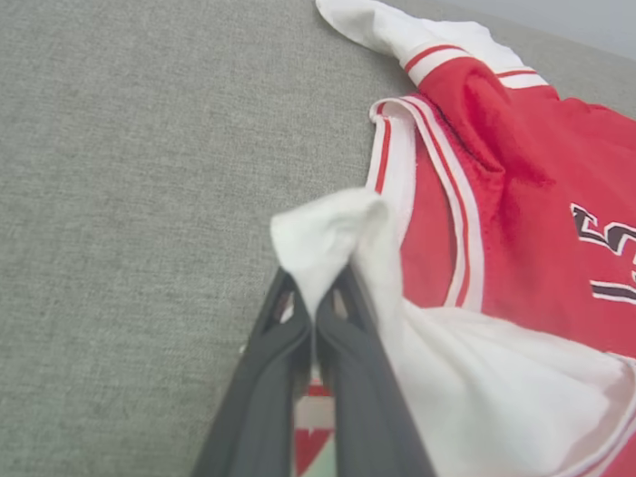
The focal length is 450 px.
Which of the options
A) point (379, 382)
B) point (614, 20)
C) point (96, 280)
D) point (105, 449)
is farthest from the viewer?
point (614, 20)

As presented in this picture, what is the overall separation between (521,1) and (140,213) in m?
0.523

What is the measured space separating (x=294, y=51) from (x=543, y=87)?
0.153m

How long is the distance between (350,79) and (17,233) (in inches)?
7.11

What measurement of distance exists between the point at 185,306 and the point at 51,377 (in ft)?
0.150

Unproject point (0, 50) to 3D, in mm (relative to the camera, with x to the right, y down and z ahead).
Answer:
(-151, -90, 211)

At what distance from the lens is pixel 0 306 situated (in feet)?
0.494

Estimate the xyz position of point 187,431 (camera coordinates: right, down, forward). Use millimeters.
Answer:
(-41, 61, 143)

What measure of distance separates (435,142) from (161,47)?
15.1 centimetres

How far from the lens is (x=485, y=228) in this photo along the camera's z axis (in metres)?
0.204

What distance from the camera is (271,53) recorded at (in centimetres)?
25.2

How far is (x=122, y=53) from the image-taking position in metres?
0.226

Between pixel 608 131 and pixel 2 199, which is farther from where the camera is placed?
pixel 608 131

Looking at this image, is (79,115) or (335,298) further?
(79,115)

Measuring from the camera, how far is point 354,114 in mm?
237

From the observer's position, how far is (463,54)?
0.226 m

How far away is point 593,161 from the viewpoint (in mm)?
253

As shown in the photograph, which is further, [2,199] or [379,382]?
[2,199]

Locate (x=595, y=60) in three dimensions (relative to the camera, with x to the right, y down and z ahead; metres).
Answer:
(0.231, -0.149, 0.355)

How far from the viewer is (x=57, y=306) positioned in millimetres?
154

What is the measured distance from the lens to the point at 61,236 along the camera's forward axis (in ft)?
0.548

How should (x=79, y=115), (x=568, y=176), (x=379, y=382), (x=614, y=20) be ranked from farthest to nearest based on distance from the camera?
(x=614, y=20) > (x=568, y=176) > (x=79, y=115) > (x=379, y=382)

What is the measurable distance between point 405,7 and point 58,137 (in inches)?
10.43
